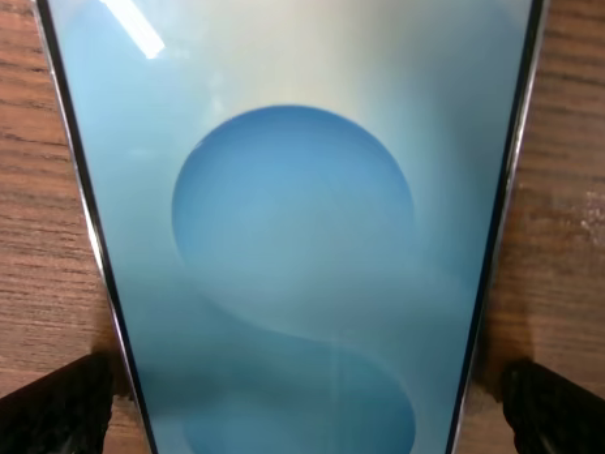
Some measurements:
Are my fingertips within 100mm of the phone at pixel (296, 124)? yes
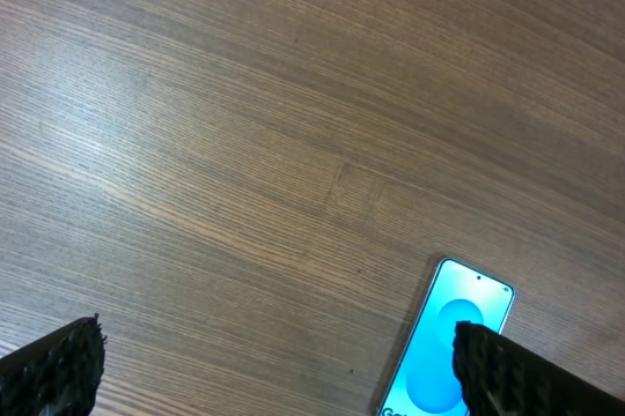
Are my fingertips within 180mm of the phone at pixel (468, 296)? no
